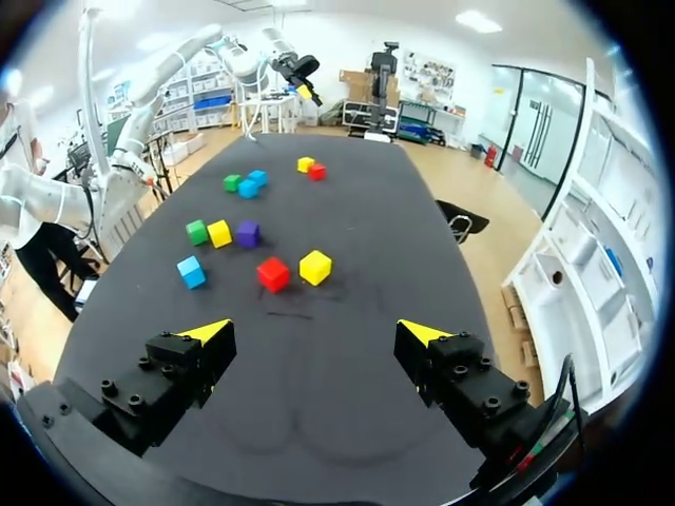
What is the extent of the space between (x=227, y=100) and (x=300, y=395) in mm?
5172

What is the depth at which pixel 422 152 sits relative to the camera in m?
3.24

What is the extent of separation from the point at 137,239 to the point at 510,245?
102.24 inches

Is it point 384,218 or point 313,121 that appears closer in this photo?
point 384,218

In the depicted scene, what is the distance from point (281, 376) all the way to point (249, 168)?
547 mm

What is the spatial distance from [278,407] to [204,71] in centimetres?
555.0

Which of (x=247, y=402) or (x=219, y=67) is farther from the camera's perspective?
(x=219, y=67)

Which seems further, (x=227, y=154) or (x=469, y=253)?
(x=469, y=253)

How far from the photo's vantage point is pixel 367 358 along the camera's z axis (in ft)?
0.76

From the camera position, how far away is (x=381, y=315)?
0.28m

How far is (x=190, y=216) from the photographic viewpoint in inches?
16.24

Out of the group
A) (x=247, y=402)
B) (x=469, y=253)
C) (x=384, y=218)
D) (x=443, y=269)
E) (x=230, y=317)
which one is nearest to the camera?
(x=247, y=402)

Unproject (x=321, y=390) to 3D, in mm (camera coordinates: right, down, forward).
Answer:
(-2, 155, 202)

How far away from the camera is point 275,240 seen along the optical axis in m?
0.37

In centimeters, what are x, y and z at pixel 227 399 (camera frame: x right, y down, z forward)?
(-10.4, 16.6, 18.3)

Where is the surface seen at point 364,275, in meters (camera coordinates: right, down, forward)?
(0.061, 0.045, 0.324)

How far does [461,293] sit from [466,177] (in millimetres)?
3225

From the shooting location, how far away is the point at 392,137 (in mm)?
3534

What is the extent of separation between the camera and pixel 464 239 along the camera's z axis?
39.77 inches

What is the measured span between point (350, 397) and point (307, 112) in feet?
14.79

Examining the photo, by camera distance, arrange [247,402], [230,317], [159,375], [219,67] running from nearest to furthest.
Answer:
[159,375]
[247,402]
[230,317]
[219,67]

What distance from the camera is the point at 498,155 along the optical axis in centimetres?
317.8

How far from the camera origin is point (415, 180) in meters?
0.58
